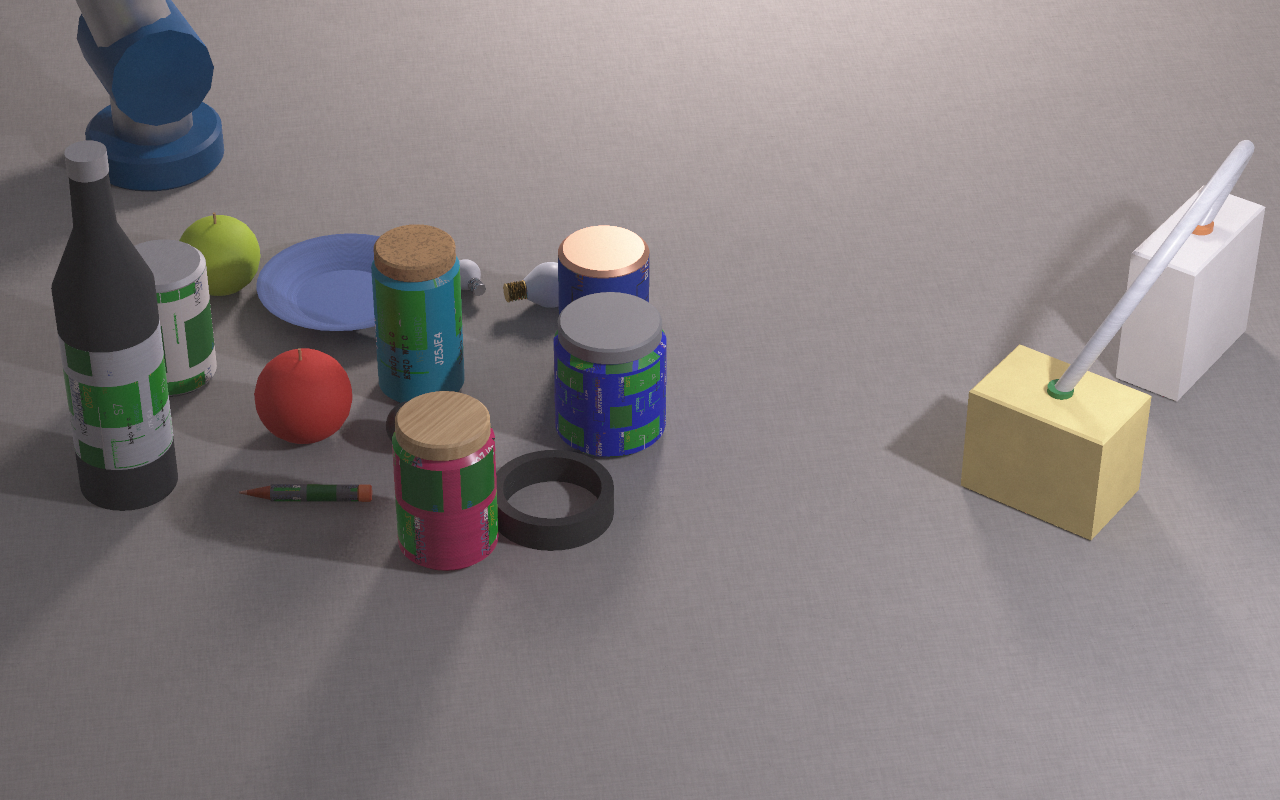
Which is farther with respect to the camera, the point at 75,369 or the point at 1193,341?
the point at 1193,341

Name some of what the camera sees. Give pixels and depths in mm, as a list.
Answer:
- bulb (536, 286): 2392 mm
- bottle (111, 349): 2102 mm

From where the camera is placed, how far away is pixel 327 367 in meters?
2.231

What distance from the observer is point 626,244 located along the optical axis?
229.4 cm

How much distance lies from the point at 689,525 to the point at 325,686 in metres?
0.321

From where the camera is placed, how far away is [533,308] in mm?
2414

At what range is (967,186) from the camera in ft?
8.439

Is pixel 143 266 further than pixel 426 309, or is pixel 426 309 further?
pixel 426 309

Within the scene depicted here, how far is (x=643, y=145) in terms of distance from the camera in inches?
103.47

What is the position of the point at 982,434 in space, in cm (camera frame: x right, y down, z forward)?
(26.3, 2.6, 217.6)

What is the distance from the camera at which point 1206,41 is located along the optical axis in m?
2.788

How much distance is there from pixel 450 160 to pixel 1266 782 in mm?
1013

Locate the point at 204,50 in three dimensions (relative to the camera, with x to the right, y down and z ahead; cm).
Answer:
(-38.5, -30.9, 251.0)

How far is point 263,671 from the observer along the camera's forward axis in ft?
6.704

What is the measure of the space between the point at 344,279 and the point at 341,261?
23mm

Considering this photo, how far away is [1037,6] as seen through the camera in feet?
9.332

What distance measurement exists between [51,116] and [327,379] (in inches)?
23.44
